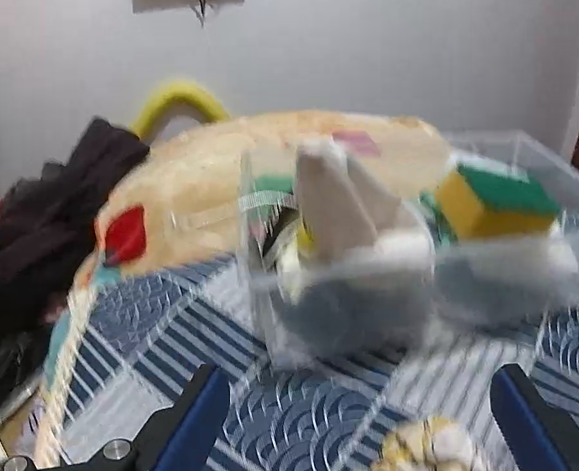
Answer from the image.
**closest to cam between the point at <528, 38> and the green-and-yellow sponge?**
The closer one is the green-and-yellow sponge.

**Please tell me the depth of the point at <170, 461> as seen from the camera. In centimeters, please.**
7.3 centimeters or so.

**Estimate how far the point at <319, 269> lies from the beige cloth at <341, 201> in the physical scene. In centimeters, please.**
I get 3.4 centimeters.

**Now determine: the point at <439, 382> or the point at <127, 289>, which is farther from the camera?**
the point at <127, 289>

